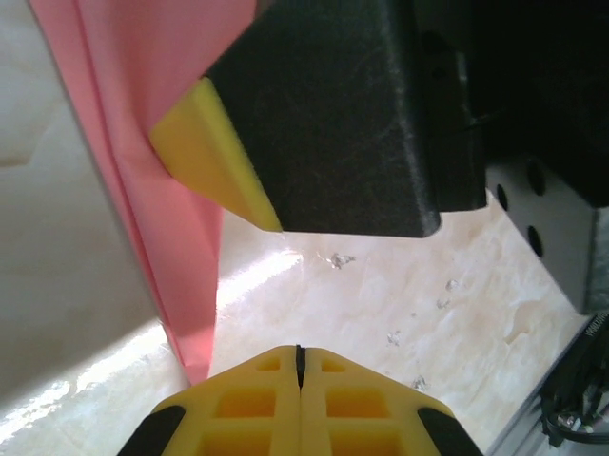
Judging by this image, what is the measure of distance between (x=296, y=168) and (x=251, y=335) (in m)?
0.077

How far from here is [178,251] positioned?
0.110 meters

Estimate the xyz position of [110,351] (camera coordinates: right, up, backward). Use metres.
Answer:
(-0.052, -0.034, -0.104)

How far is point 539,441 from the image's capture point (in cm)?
31.3

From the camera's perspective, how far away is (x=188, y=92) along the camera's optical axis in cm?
6.8

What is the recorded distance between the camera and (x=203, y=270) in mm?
116

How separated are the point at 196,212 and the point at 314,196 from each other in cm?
4.9

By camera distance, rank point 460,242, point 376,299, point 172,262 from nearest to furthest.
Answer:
point 172,262
point 376,299
point 460,242

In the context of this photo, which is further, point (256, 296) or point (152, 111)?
point (256, 296)

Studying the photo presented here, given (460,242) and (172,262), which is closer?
(172,262)

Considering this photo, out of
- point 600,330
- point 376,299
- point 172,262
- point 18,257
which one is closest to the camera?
point 18,257

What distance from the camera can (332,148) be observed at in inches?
2.69

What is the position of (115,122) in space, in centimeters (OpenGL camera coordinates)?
(-4.6, 2.8, -9.4)

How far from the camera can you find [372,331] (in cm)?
16.7

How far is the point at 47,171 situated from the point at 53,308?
0.113ft

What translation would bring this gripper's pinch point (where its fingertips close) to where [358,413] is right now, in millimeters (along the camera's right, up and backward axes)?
(11, -2, 21)

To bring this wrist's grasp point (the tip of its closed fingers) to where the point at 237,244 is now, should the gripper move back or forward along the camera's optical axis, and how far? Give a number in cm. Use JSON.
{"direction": "forward", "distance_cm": 2.7}

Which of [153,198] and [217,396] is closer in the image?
[217,396]

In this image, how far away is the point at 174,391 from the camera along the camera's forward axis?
0.384 ft

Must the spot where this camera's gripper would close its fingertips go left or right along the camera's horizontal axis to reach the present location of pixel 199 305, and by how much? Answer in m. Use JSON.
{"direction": "left", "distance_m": 0.032}

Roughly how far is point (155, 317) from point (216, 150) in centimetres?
6.1

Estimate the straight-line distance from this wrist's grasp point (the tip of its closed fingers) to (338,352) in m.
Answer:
0.066

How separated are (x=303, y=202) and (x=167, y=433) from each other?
4.7cm

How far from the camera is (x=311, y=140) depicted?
0.068m

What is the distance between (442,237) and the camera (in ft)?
0.609

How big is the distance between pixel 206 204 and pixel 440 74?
0.073 m

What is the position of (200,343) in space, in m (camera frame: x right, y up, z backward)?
(-0.031, -0.036, -0.119)
